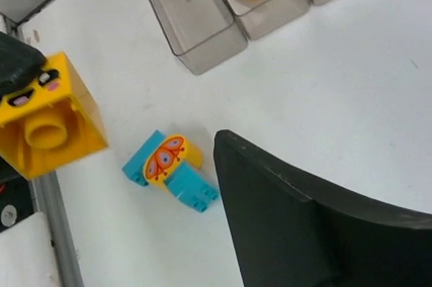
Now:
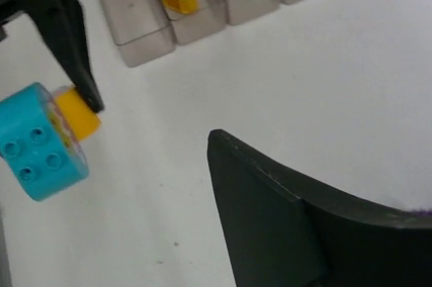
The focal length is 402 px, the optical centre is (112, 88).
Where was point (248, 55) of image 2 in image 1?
[344, 41]
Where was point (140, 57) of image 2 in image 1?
[206, 62]
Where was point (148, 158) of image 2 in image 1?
hidden
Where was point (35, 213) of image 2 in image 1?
[112, 255]
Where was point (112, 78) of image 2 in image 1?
[178, 90]
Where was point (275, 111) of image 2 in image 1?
[393, 113]
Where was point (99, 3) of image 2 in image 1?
[152, 2]
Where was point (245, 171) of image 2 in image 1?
on the gripper
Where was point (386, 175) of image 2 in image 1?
out of view
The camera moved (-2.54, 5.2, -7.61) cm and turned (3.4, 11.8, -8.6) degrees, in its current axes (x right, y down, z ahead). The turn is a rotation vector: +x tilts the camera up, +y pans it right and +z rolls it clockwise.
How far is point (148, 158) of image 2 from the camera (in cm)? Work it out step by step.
Same point in image 1: hidden, so can't triangulate
Depth by eye ≈ 51.1 cm
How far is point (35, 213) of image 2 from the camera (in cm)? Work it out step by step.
Same point in image 1: (112, 255)
Lens distortion: small
Corrected for the turn = (112, 255) rotated by (-3.4, -11.8, 8.6) degrees = (-1, 281)
Shift in y = 281 − 213 = 68 px
Pixels from centre = 281 − 88 = 193 px
Depth = (focal length × move down − pixels from centre × move ahead) / shift = (402 × 5.2 − 193 × (-7.61)) / 68 = (2090.4 − (-1468.73)) / 68 = 3559.13 / 68 = 52.3 cm
